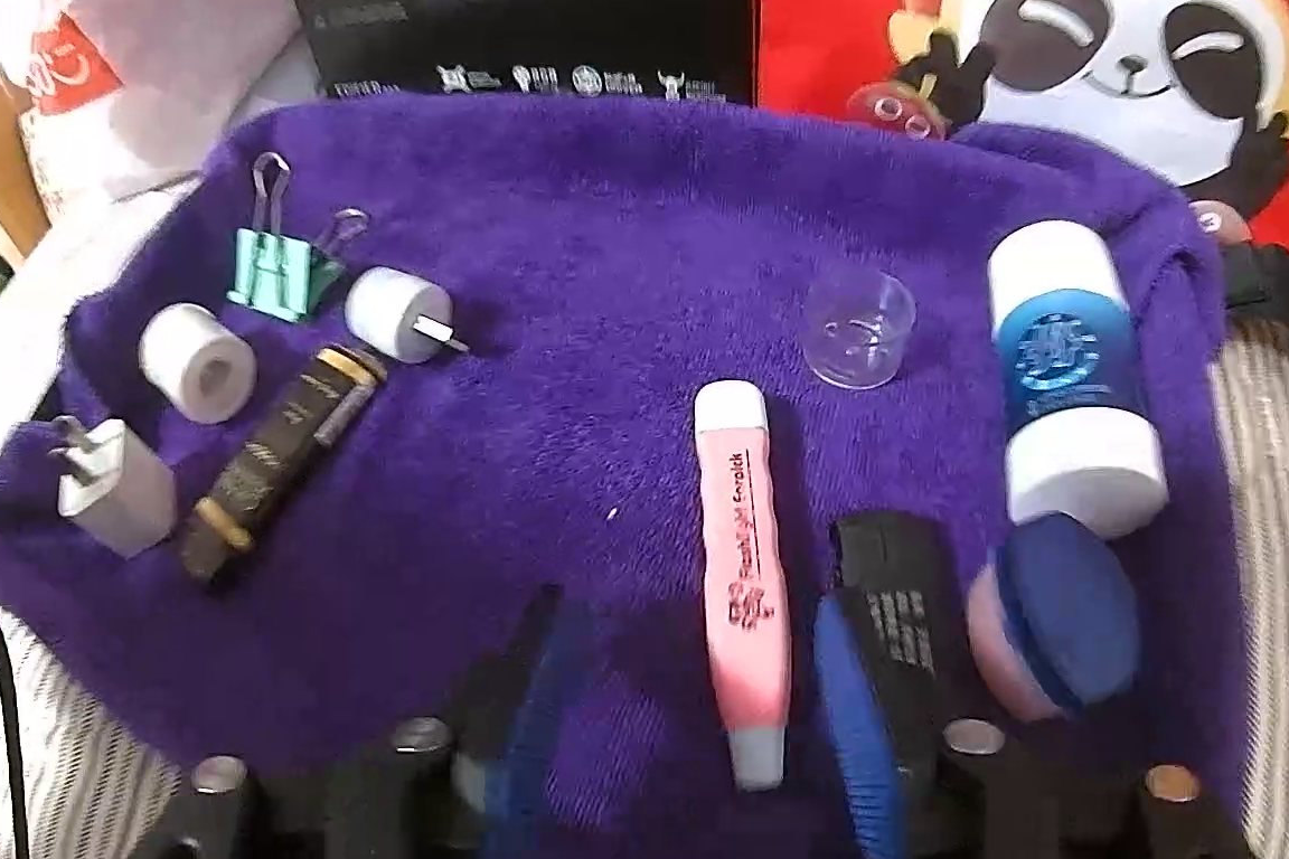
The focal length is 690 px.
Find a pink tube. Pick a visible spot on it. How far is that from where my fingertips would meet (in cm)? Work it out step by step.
Where the fingertips would meet: at (702, 617), depth ≈ 12.9 cm
Pink tube: at (745, 565), depth ≈ 13.4 cm
Forward = object depth - fingertip depth = 13.4 - 12.9 = 0.5 cm
Right of the fingertips ≈ 0.8 cm
Down from the fingertips ≈ -0.9 cm
Distance = √(forward² + right² + down²) = √(0.5² + 0.8² + (-0.9)²) = 1.3 cm
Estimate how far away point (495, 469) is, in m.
0.163
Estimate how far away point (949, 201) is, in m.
0.178
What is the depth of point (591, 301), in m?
0.191
